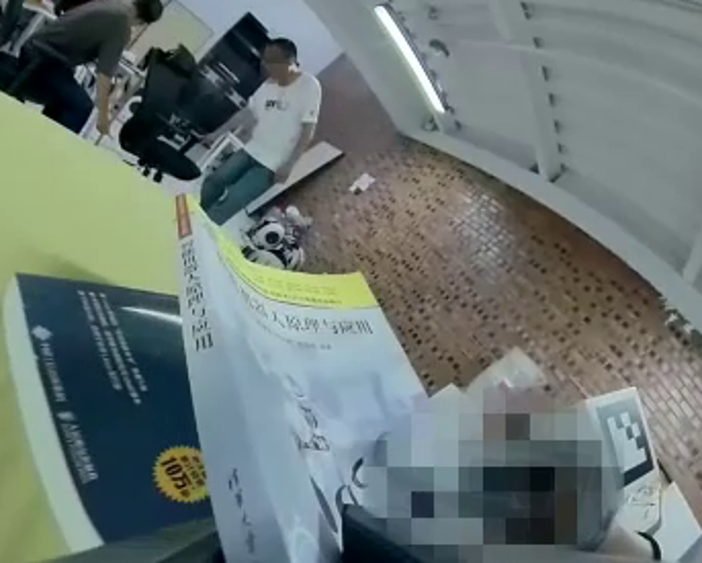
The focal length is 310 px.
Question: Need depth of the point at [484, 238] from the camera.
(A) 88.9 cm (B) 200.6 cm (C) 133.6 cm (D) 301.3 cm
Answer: D

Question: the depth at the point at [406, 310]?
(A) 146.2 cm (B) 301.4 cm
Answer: B

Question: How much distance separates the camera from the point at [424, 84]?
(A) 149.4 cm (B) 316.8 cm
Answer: B

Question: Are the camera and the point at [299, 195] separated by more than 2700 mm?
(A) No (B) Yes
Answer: B

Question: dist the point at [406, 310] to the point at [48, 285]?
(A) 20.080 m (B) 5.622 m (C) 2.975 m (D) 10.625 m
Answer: C

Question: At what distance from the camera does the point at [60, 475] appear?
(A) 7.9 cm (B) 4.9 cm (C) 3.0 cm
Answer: A

